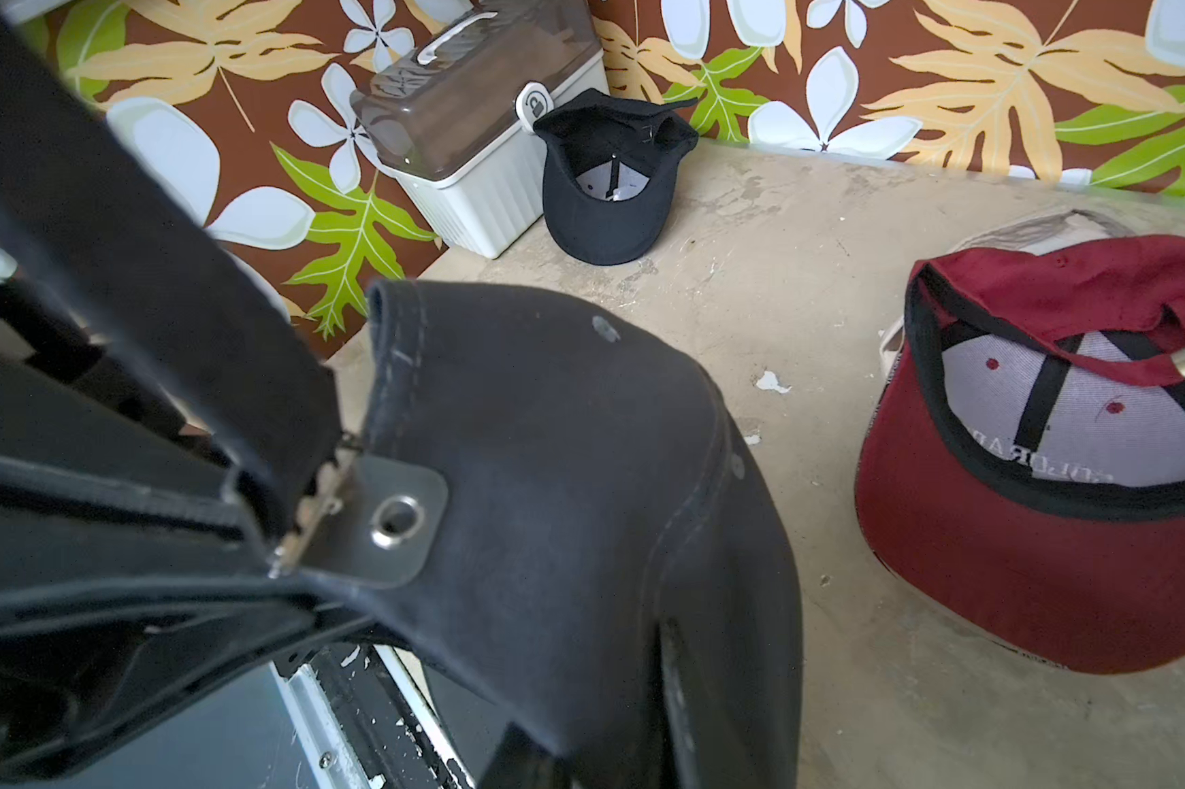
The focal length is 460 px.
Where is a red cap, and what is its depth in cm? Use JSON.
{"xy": [1056, 582], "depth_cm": 25.2}
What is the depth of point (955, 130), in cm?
52.2
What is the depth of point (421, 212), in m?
0.713
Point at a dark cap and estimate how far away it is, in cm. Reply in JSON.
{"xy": [562, 475], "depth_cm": 8.4}
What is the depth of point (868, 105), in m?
0.562
